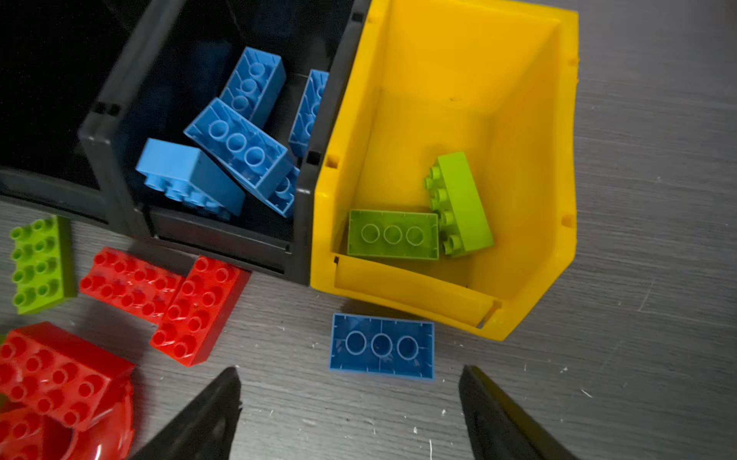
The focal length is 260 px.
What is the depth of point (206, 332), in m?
0.167
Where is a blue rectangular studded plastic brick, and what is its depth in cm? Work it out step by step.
Location: (374, 345)
Opposite edges: (331, 341), (433, 351)
Apparent size = √((433 - 331)² + (351 - 341)²) = 102 px
True size ≈ 6.4 cm
Distance from the camera = focal length · true size / apparent size = 260 · 6.4 / 102 = 16.3 cm
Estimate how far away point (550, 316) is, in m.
0.183
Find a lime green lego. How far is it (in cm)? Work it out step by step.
Location: (449, 183)
Opposite edges: (439, 156), (471, 252)
Apparent size = √((471 - 439)² + (252 - 156)²) = 101 px
True size ≈ 6.4 cm
Distance from the camera = focal length · true size / apparent size = 260 · 6.4 / 101 = 16.5 cm
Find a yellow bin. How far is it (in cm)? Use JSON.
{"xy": [464, 74], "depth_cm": 19.4}
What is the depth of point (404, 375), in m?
0.155
